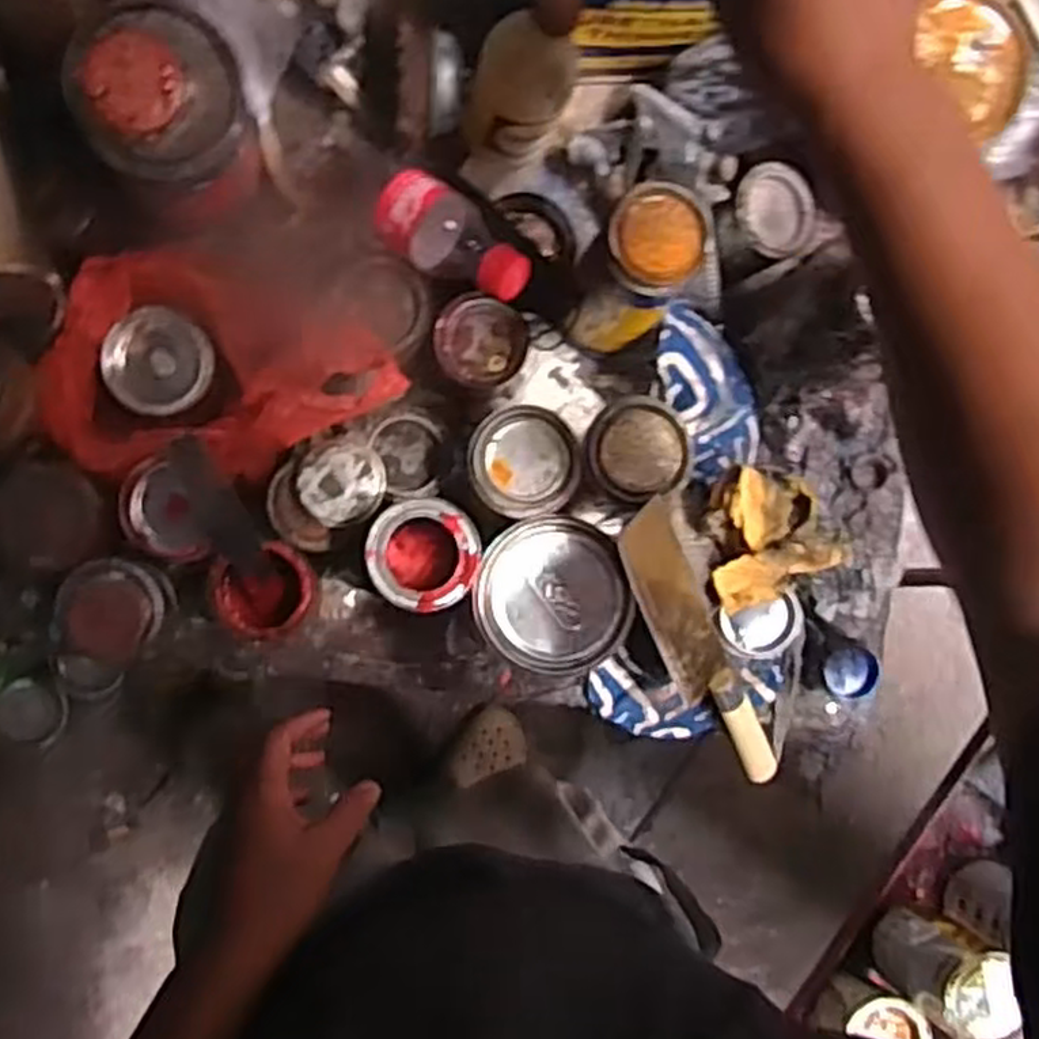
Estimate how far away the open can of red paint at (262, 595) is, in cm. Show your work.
Opposite edges: (208, 589), (317, 589)
Actual span ≈ 8.0 cm
Span in pixels = 317 - 208 = 109 px
Focal length ≈ 960 px
Distance = focal length · actual span / span in pixels = 960 · 8.0 / 109 = 70.5 cm
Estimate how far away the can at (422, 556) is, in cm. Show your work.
Opposite edges: (363, 556), (481, 556)
Actual span ≈ 8.4 cm
Span in pixels = 481 - 363 = 118 px
Distance = focal length · actual span / span in pixels = 960 · 8.4 / 118 = 68.3 cm
